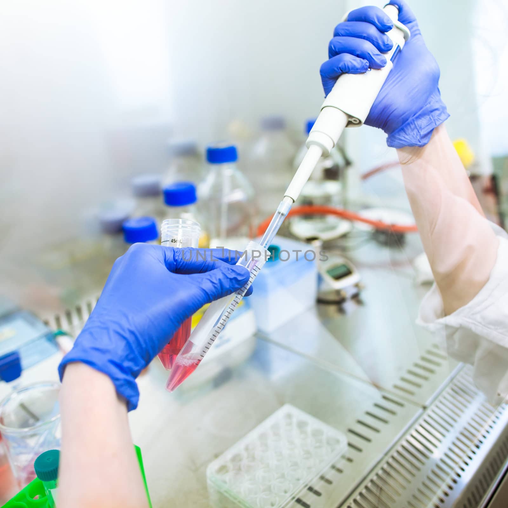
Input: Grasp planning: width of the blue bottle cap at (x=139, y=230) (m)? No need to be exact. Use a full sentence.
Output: The blue bottle cap at (x=139, y=230) measures 0.05 m across.
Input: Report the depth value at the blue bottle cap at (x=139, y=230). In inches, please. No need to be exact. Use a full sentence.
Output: From where the picture was taken, the blue bottle cap at (x=139, y=230) is about 40 in away.
